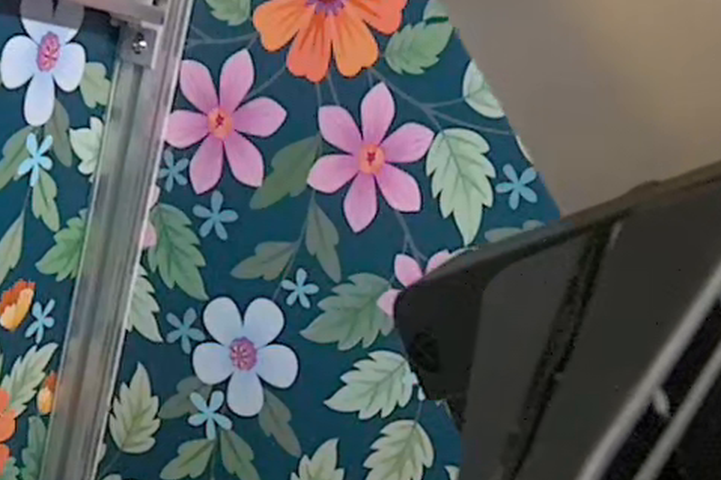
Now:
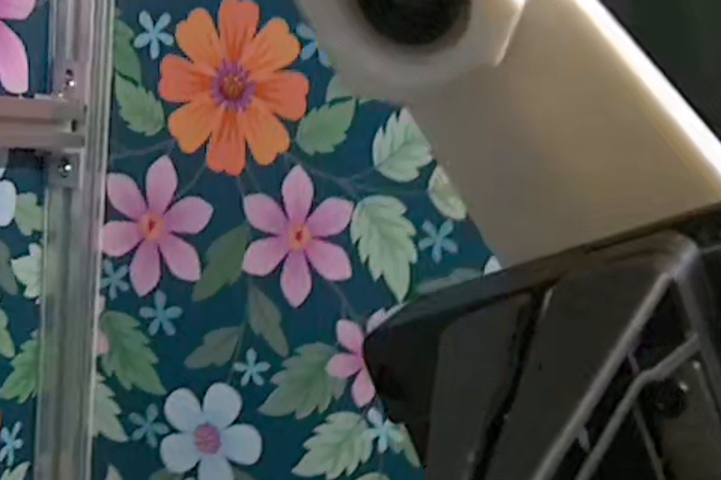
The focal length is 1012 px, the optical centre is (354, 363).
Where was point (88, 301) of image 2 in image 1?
[142, 189]
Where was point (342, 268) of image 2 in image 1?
[411, 199]
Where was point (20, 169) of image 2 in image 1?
[93, 34]
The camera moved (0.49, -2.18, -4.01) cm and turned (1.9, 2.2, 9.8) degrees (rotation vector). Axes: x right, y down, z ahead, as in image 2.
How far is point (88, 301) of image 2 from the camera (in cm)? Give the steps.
Match in image 1: (142, 189)
Lens distortion: small, but non-square pixels can throw off triangulation
Depth ≈ 82.2 cm
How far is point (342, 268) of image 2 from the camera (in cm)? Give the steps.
Match in image 1: (411, 199)
Lens distortion: small, but non-square pixels can throw off triangulation
Depth ≈ 77.6 cm
